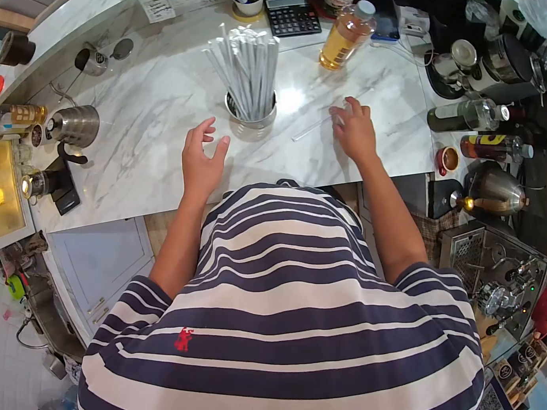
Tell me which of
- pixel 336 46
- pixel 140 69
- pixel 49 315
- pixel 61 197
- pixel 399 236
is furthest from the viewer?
pixel 49 315

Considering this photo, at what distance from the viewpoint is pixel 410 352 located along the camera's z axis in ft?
0.517

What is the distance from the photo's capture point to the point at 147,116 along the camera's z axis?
558 mm

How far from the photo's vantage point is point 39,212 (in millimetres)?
608

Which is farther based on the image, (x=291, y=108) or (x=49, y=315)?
(x=49, y=315)

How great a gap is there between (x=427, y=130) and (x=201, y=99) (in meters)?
0.618

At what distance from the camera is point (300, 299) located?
0.694 feet

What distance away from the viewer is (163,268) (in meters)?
0.400

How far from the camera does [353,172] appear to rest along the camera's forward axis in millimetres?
587

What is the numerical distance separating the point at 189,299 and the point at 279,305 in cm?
9.7

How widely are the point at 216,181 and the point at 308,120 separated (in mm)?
286

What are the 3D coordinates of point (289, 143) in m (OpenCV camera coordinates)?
(0.041, -0.148, 0.580)

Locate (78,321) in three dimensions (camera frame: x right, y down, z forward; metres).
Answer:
(-0.841, 0.514, 0.722)

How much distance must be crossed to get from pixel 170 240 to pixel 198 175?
0.132 metres

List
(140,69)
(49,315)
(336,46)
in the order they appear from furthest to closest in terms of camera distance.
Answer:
(49,315)
(140,69)
(336,46)

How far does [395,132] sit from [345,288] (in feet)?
1.663

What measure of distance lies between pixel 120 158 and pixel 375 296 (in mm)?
683

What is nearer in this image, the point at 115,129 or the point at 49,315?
the point at 115,129

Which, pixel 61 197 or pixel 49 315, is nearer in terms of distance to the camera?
pixel 61 197

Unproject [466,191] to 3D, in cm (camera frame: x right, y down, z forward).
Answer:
(59.3, -4.8, 57.1)

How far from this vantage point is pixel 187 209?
1.381 feet

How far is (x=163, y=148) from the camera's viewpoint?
1.901ft

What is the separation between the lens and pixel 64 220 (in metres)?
0.614
